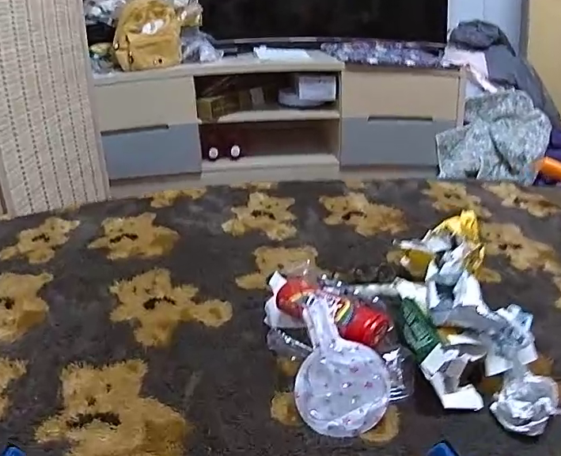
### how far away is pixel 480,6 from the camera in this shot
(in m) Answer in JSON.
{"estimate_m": 2.09}

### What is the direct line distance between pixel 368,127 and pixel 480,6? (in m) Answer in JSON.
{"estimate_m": 1.05}

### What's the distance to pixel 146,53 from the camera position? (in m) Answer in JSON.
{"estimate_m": 1.60}

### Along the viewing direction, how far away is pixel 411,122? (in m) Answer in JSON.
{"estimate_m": 1.77}

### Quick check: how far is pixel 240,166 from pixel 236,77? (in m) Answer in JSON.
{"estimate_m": 0.34}

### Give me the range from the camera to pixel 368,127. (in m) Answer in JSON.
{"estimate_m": 1.76}

